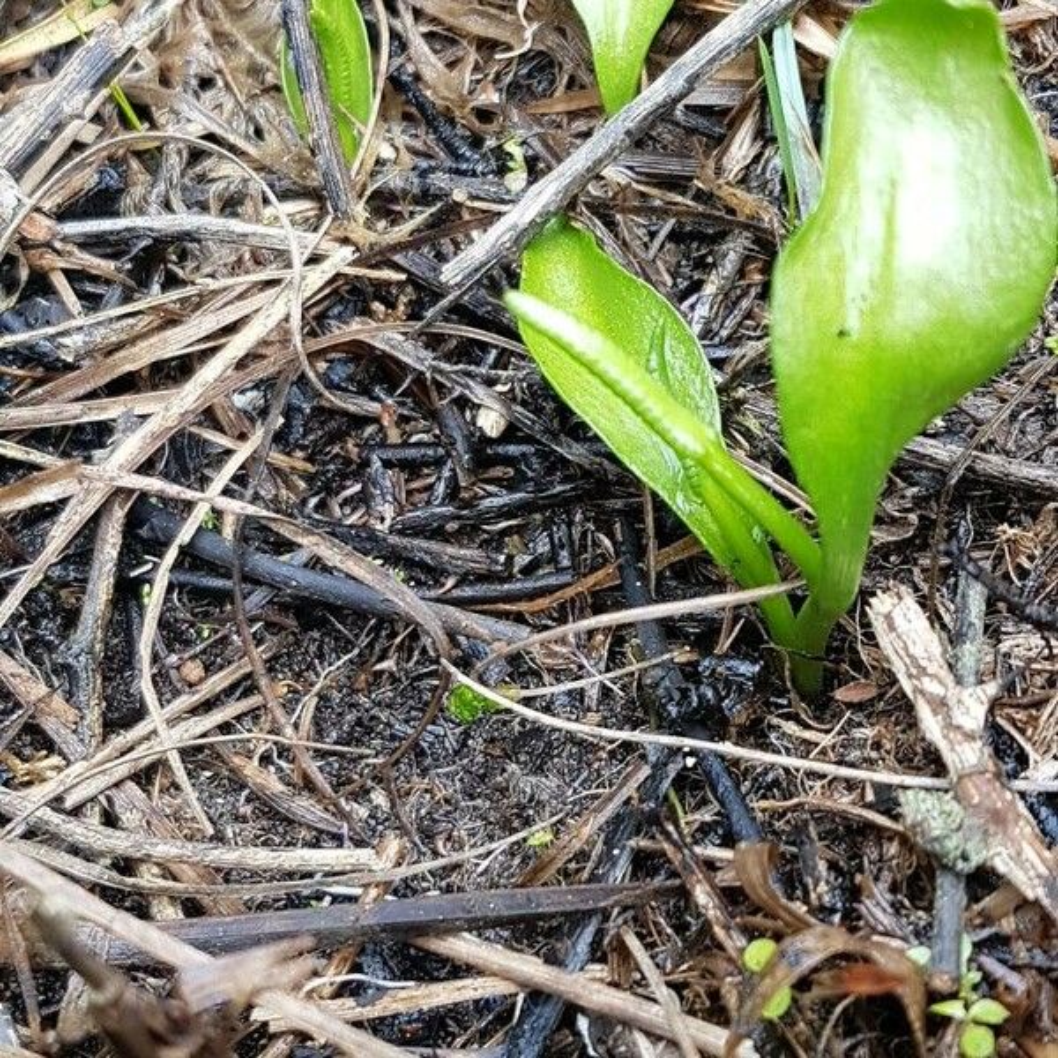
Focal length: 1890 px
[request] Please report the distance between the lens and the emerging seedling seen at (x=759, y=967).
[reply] 176 millimeters
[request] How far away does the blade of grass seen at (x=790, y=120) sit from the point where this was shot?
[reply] 212 millimeters
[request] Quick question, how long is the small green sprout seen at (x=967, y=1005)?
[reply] 11 millimeters
